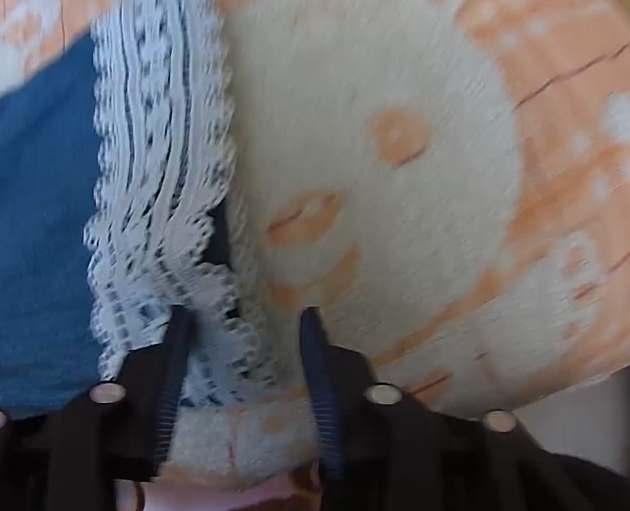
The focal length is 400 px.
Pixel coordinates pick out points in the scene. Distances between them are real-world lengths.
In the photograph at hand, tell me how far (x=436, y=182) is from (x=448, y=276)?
0.035 metres

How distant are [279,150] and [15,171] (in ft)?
0.481

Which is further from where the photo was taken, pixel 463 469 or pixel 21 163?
pixel 21 163

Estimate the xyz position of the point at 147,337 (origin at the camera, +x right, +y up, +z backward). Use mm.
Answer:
(-59, -31, -133)

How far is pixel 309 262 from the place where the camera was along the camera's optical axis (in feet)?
0.469

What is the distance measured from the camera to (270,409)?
0.468ft

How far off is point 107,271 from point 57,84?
0.388 ft

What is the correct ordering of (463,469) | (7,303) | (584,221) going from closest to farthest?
(463,469) → (584,221) → (7,303)

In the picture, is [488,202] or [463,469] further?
[488,202]

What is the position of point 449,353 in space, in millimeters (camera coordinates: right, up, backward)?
(49, -36, -135)

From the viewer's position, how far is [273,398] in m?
0.142

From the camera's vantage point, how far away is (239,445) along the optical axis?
0.480 feet

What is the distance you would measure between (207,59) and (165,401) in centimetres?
14.3

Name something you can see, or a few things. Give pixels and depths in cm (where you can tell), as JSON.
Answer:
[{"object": "lace hem", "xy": [162, 196]}, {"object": "blanket", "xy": [376, 156], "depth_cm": 14.7}]

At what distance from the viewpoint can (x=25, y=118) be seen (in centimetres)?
16.9

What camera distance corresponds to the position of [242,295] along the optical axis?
14.1 centimetres

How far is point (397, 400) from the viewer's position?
80 millimetres

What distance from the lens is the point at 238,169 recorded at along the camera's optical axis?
155 millimetres
